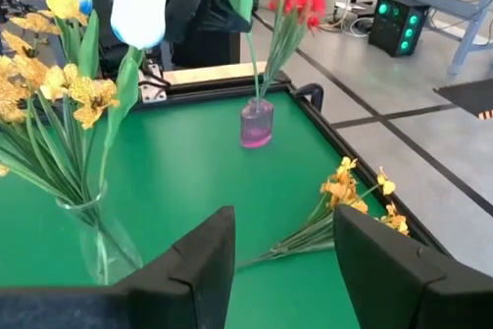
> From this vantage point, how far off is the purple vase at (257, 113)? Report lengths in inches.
21.8 in
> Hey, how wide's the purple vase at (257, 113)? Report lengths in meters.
0.055 m
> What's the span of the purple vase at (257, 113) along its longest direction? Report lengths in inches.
3.1 in
